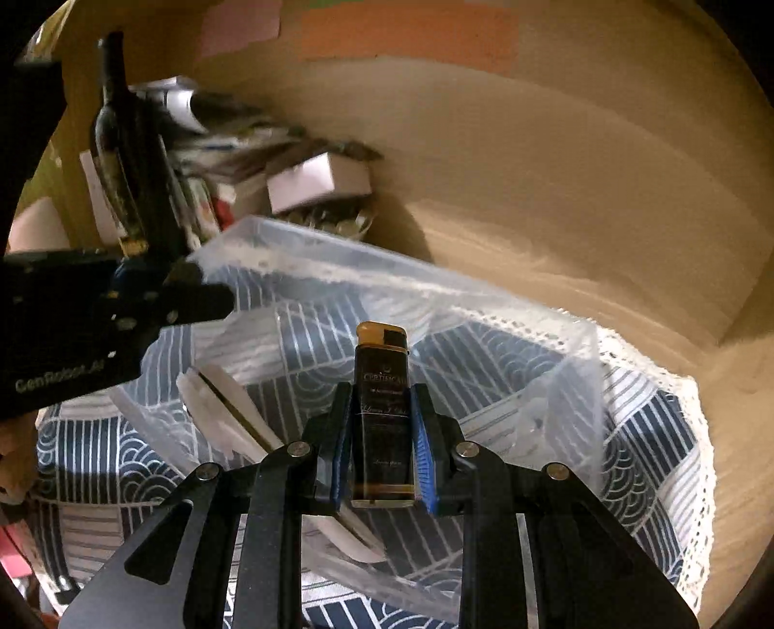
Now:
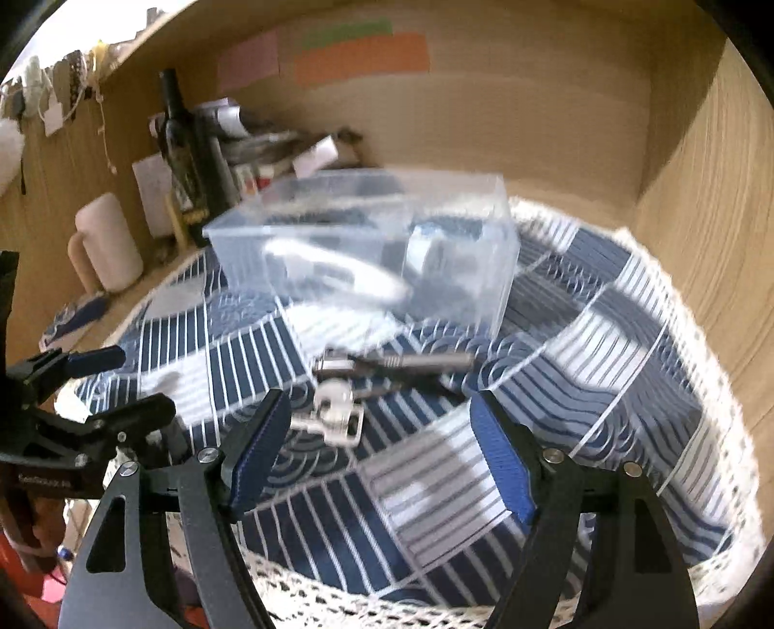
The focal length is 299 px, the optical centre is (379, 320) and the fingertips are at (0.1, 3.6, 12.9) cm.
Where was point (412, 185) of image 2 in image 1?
[441, 277]
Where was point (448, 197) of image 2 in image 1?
[493, 299]
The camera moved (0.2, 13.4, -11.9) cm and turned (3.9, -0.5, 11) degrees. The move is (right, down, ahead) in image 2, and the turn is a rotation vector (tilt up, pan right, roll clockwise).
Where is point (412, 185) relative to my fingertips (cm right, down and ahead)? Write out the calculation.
Same point in image 1: (441, 277)
Lens distortion: too large to triangulate
Depth ≈ 31.2 cm
Right of the camera ≈ 3.7 cm
Down from the camera ≈ -15.3 cm
From the fingertips = (right, down, depth) − fingertips = (3.7, -15.3, 31.2) − (0.1, 3.6, 12.9) = (3.6, -18.9, 18.3) cm
Is that point where the fingertips would close? no
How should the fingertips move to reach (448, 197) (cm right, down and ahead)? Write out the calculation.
Same point in image 1: (493, 299)
Lens distortion: too large to triangulate
Depth ≈ 31.3 cm
Right of the camera ≈ 7.9 cm
Down from the camera ≈ -14.0 cm
From the fingertips = (right, down, depth) − fingertips = (7.9, -14.0, 31.3) − (0.1, 3.6, 12.9) = (7.8, -17.6, 18.4) cm
Is that point where the fingertips would close? no
